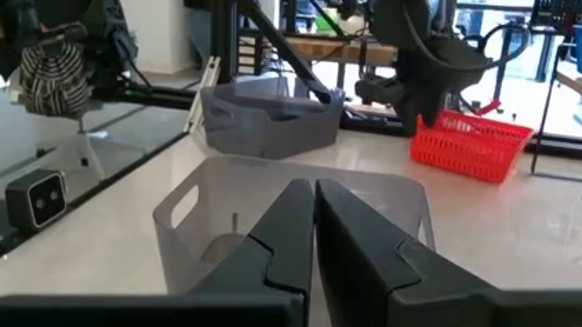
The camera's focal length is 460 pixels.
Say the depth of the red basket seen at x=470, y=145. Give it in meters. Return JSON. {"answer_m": 0.603}
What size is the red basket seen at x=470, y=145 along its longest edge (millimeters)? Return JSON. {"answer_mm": 128}
